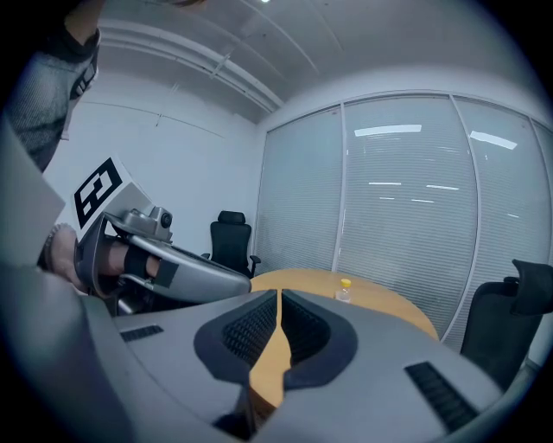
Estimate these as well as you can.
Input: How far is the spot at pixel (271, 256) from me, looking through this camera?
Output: 158.0 centimeters
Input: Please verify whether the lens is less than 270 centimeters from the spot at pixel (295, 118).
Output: yes
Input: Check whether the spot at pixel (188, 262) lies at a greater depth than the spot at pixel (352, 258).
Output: no
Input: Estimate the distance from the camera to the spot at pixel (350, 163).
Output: 100.4 centimeters
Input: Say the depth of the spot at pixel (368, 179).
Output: 90.9 centimeters
